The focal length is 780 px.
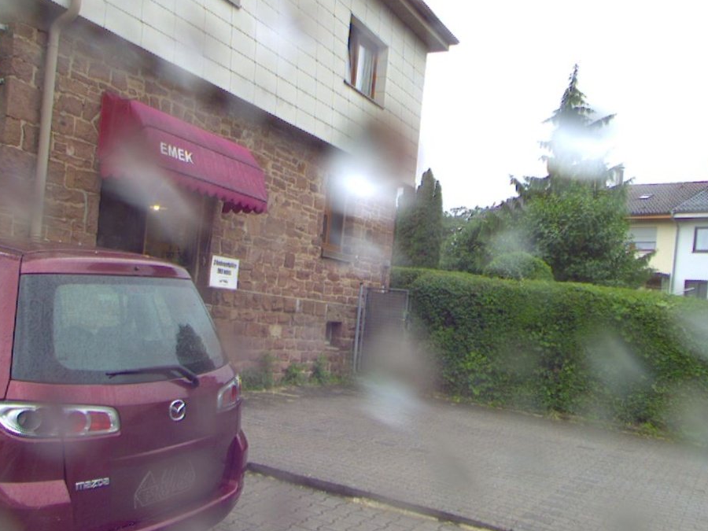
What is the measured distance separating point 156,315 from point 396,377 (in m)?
10.3

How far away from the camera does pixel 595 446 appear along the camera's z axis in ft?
31.9

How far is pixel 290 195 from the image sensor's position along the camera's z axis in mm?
12166

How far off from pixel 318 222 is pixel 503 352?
144 inches

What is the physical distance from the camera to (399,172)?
15.1 metres

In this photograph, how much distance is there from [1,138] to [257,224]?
4.45 metres

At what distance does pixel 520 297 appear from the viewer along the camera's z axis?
12.8m

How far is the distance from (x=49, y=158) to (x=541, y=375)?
8.17 meters

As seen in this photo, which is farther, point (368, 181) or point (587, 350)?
point (368, 181)

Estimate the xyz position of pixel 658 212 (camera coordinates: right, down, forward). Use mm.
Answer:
(15927, -2589, 41666)

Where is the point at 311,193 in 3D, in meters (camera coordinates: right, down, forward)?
(-0.69, -1.10, 12.68)

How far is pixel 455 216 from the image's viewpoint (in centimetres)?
5721

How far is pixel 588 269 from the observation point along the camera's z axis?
60.2 ft

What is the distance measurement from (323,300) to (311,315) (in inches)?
21.9

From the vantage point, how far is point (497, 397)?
12.7m

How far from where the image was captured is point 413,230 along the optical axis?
40388 millimetres

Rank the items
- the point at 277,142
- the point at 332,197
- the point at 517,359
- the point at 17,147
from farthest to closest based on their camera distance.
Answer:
the point at 332,197, the point at 517,359, the point at 277,142, the point at 17,147

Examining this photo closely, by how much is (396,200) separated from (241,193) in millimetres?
6563

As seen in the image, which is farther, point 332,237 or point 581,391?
point 332,237

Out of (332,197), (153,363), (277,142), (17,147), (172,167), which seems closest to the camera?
(153,363)

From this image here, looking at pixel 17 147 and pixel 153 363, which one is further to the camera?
pixel 17 147

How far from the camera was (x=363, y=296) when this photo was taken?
14.3 metres

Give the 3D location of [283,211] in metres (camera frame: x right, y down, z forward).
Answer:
(-1.09, -0.79, 11.93)
